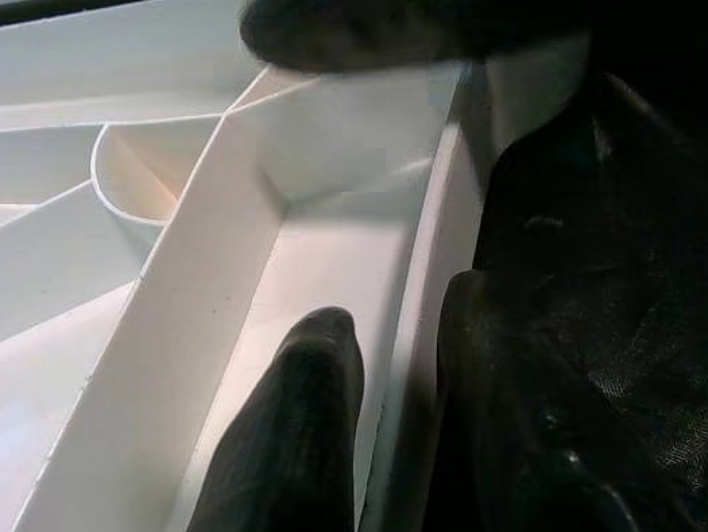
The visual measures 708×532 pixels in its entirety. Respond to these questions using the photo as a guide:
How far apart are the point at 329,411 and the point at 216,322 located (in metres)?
0.069

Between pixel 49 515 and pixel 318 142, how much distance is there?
97mm

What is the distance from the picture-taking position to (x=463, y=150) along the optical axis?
4.50 inches

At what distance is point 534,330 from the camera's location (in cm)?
7.5

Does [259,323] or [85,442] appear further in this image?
[259,323]

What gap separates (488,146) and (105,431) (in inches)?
3.91

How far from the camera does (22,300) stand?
6.03 inches

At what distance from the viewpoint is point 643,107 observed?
0.414ft

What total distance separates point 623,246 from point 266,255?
0.087 m

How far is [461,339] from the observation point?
8.2 cm

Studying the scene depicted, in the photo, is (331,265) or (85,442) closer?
(85,442)

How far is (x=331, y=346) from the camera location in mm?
77

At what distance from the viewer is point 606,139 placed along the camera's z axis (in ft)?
0.412

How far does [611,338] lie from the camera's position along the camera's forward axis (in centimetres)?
10.0

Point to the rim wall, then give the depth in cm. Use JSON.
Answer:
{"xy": [413, 326], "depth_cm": 8.8}

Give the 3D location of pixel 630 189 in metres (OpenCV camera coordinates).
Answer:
(0.060, -0.016, 0.117)

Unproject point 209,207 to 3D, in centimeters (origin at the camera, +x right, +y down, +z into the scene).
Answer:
(-3.4, -1.4, 12.8)
